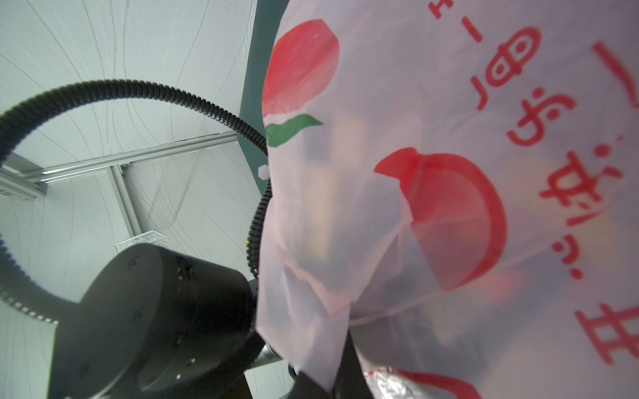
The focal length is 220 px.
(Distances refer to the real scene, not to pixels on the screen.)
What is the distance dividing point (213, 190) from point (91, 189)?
32.8 cm

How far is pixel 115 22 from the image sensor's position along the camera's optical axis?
1.250 feet

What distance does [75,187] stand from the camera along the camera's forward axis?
65.2cm

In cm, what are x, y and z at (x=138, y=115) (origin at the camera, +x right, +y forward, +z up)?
(-48.1, 58.9, 20.2)

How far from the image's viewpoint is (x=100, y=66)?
0.430 metres

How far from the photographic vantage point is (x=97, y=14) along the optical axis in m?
0.361

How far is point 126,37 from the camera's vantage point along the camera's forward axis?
0.409m

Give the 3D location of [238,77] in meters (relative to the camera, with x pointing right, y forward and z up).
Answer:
(-0.238, 0.647, 0.322)

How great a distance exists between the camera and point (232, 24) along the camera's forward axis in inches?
19.21

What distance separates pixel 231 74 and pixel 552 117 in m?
0.701

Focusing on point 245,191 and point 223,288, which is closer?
point 223,288

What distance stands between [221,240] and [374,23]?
803mm

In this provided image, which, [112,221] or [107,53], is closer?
[107,53]

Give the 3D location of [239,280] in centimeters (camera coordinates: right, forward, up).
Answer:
(-5.2, 14.3, -4.9)

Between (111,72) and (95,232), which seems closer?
(111,72)

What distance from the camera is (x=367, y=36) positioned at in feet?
0.289

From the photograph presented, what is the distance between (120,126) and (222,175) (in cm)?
30.8

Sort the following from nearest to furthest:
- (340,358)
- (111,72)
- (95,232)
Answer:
(340,358) → (111,72) → (95,232)

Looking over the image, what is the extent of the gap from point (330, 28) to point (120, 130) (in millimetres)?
755

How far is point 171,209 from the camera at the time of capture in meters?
0.737

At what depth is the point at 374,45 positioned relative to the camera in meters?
0.087

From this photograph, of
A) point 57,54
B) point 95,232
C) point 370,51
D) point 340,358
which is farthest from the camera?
point 95,232

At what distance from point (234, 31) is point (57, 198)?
0.663 metres
